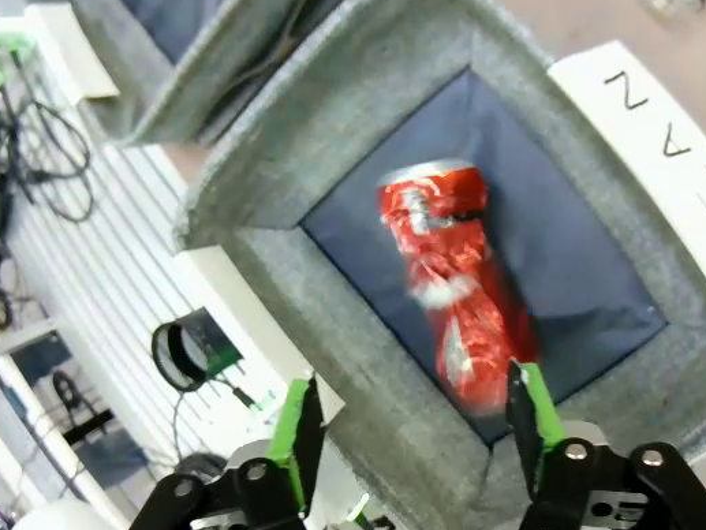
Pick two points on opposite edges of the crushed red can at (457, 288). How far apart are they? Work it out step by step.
Real span ≈ 5.6 cm
Endpoints: (418, 301), (503, 273)
Span in pixels = √((503 − 418)² + (301 − 273)²) = 89 px
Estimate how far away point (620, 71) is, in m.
0.225
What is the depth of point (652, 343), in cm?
29.5
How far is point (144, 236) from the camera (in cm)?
59.0
